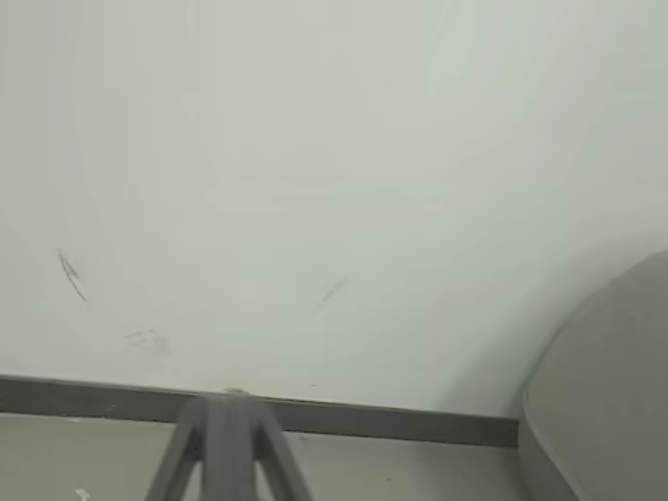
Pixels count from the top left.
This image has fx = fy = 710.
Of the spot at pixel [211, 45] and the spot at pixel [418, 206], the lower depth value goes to the spot at pixel [211, 45].
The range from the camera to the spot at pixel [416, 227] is 70.1 cm.
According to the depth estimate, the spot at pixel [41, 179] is 58.7 cm from the camera.
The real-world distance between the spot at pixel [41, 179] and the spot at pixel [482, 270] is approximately 43.2 cm.
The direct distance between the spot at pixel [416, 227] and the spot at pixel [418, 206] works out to 2.0 cm.
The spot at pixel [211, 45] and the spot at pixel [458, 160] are 24.4 cm apart.
